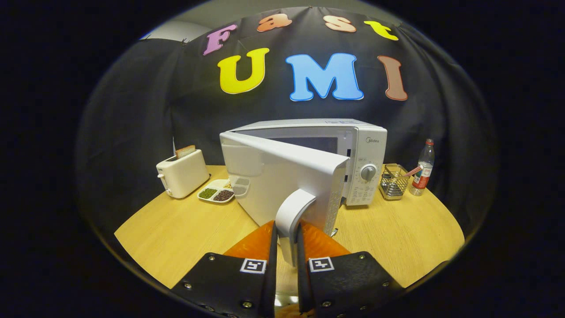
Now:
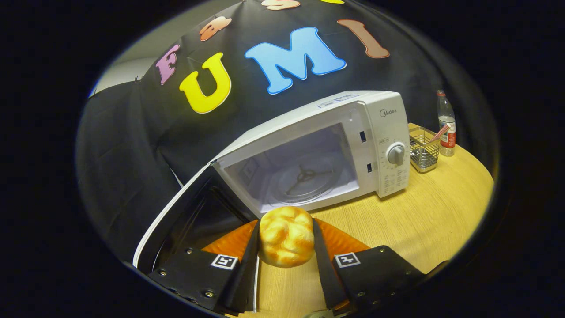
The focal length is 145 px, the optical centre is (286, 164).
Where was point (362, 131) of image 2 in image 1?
[349, 149]
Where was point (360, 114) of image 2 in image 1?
[353, 136]
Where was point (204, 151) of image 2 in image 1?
[210, 123]
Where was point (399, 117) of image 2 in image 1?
[379, 147]
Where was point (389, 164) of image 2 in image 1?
[361, 179]
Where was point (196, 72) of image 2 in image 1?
[239, 56]
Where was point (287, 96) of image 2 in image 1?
[303, 106]
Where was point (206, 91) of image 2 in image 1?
[240, 76]
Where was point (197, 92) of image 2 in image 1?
[231, 74]
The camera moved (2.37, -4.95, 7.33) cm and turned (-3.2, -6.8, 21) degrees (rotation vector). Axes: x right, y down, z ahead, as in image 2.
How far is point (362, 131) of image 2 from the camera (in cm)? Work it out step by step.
In image 1: (349, 149)
Lens distortion: too large to triangulate
Depth by eye ≈ 21.4 cm
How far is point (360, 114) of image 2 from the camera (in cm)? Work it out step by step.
In image 1: (353, 136)
Lens distortion: too large to triangulate
Depth by eye ≈ 19.1 cm
